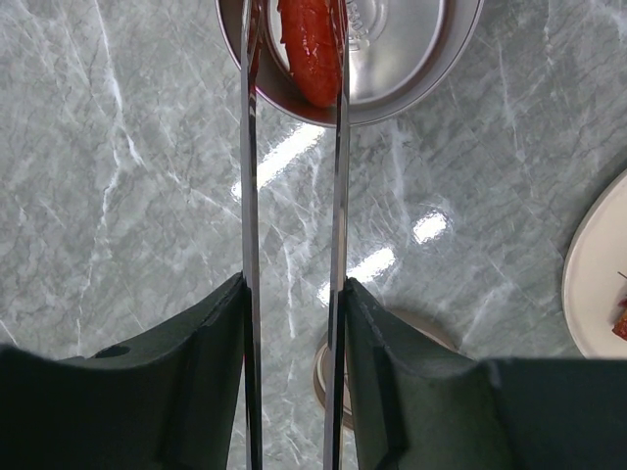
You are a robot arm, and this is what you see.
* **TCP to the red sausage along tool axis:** 11.9 centimeters
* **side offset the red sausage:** right 0.2 centimeters
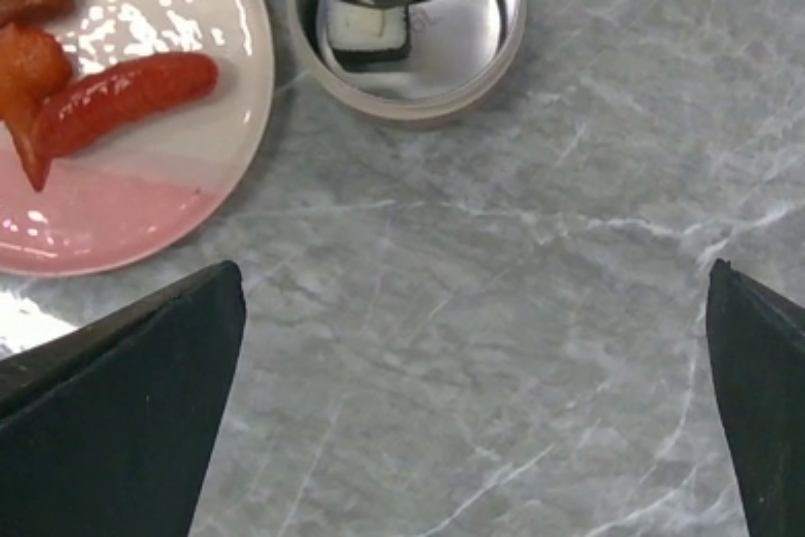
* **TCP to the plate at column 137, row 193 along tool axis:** 17.6 centimeters
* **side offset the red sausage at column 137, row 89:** left 17.2 centimeters
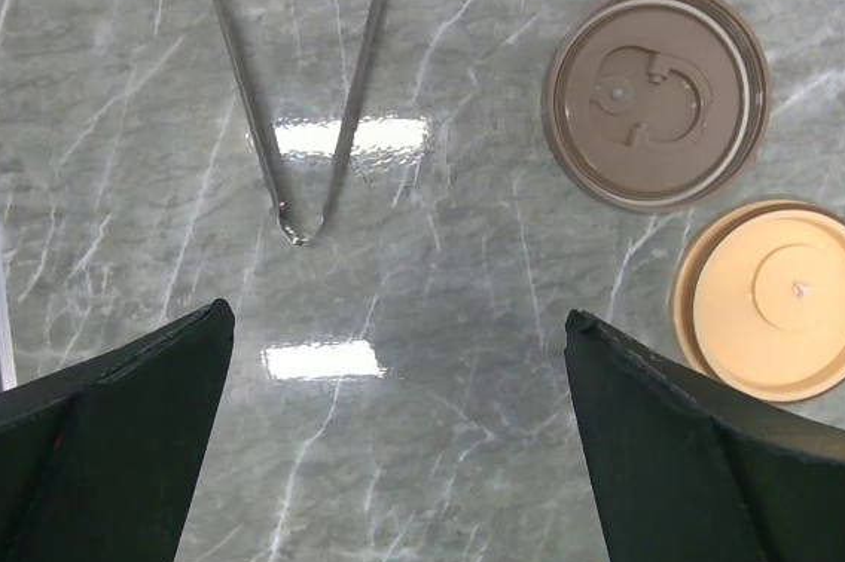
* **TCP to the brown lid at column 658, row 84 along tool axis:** 18.8 centimeters
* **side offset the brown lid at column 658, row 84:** right 13.1 centimeters
